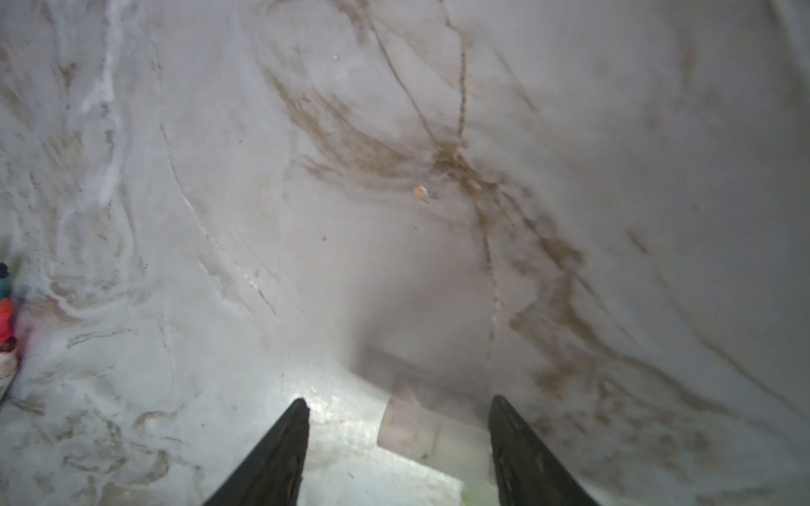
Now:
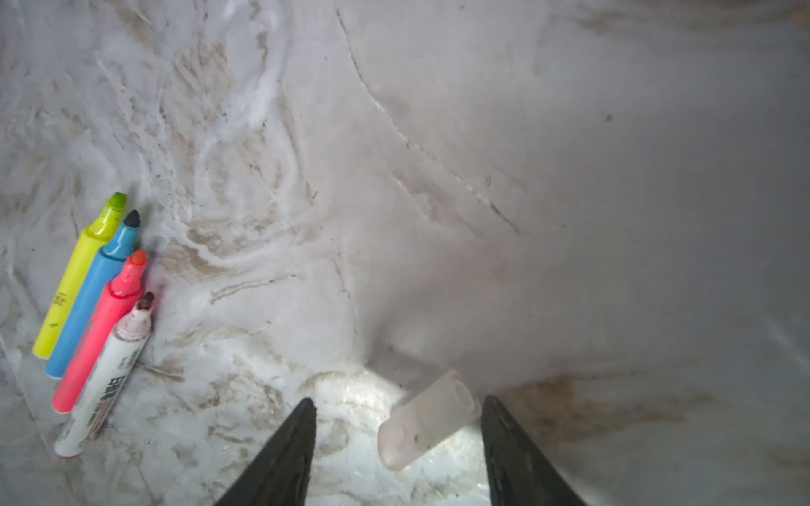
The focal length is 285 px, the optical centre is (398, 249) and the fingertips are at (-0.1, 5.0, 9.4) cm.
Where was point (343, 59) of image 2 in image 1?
[165, 163]
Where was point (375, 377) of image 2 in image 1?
[186, 418]
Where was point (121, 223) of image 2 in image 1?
out of view
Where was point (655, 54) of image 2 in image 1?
[348, 199]
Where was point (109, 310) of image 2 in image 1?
out of view
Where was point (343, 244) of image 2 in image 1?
[165, 308]
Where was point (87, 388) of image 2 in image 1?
out of view
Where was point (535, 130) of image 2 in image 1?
[283, 239]
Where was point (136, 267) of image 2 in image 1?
[2, 313]
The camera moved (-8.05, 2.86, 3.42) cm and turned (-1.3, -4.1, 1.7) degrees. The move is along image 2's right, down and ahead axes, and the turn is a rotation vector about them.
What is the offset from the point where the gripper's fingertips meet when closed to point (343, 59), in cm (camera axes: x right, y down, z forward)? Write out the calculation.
Match in image 1: (165, 163)
Lens distortion: small
With the camera's turn undone = (165, 163) rotated by (1.3, 4.1, -1.7) degrees = (193, 167)
Disparity in x = 193 − 343 = -150 px
Pixels from centre = 193 − 398 = -205 px
Depth = (focal length × move right − pixels from centre × move ahead) / disparity = (285 × (-8.05) − (-205) × 3.42) / (-150) = (-2294.25 − (-701.1)) / (-150) = -1593.15 / (-150) = 10.6 cm
Right of the camera ≈ -2.1 cm
Down from the camera ≈ -6.6 cm
From the fingertips = (right, down, depth) − fingertips = (-2.1, -6.6, 10.6) − (-0.1, 5.0, 9.4) = (-2.0, -11.6, 1.2) cm
Between the fingers? no
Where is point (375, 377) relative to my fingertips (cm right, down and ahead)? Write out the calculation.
Match in image 1: (186, 418)
Lens distortion: small
With the camera's turn undone = (186, 418) rotated by (1.3, 4.1, -1.7) degrees = (223, 407)
Disparity in x = 223 − 375 = -152 px
Pixels from centre = 223 − 398 = -175 px
Depth = (focal length × move right − pixels from centre × move ahead) / disparity = (285 × (-8.05) − (-175) × 3.42) / (-152) = (-2294.25 − (-598.5)) / (-152) = -1695.75 / (-152) = 11.2 cm
Right of the camera ≈ -0.9 cm
Down from the camera ≈ 4.7 cm
From the fingertips = (right, down, depth) − fingertips = (-0.9, 4.7, 11.2) − (-0.1, 5.0, 9.4) = (-0.8, -0.3, 1.8) cm
Between the fingers? no
